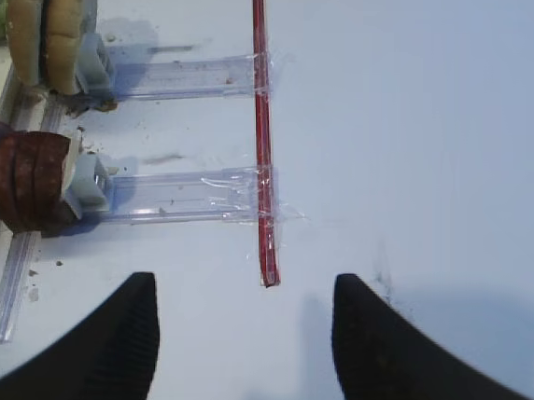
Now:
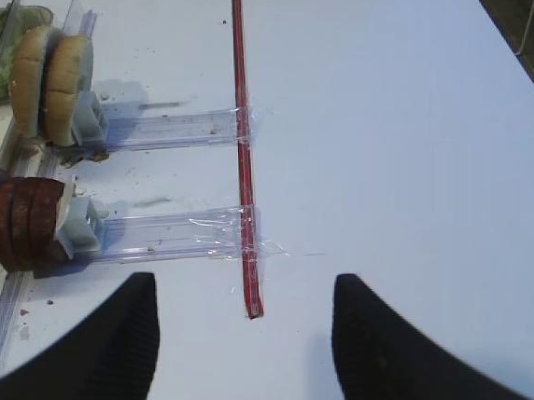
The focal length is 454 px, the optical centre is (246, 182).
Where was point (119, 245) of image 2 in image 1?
[130, 205]
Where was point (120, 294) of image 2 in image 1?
on the gripper
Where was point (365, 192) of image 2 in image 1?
[393, 153]
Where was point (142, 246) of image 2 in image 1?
[153, 207]
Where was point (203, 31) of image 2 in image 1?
out of view
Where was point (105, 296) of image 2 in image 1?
[116, 258]
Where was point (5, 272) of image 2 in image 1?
[11, 232]
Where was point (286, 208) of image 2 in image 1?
[306, 169]
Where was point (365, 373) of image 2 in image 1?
on the gripper
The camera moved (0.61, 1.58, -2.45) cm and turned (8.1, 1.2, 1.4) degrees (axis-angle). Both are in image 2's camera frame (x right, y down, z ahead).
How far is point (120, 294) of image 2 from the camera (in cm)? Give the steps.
Match in image 1: it moves with the camera, so can't triangulate
Depth ~ 10.3 cm
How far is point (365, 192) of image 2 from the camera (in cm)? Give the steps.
Match in image 1: (393, 153)
Lens distortion: small
Corrected for the turn = (393, 153) rotated by (-8.1, -1.2, -1.4) degrees = (383, 214)
Shift in y = 214 - 192 = 22 px
Pixels from centre = 214 - 182 = 32 px
Depth = (focal length * move down - pixels from centre * move ahead) / shift = (454 * 1.58 - 32 * (-2.45)) / 22 = (717.32 - (-78.4)) / 22 = 795.72 / 22 = 36.2 cm
